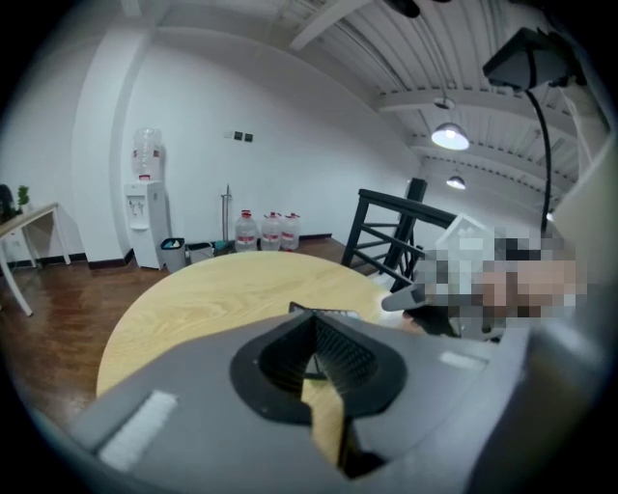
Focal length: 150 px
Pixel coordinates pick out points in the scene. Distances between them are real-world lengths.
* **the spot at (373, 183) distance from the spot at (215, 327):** 11.1ft
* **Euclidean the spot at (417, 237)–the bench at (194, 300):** 18.8ft
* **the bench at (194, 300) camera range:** 0.7ft
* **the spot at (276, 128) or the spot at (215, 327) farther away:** the spot at (276, 128)
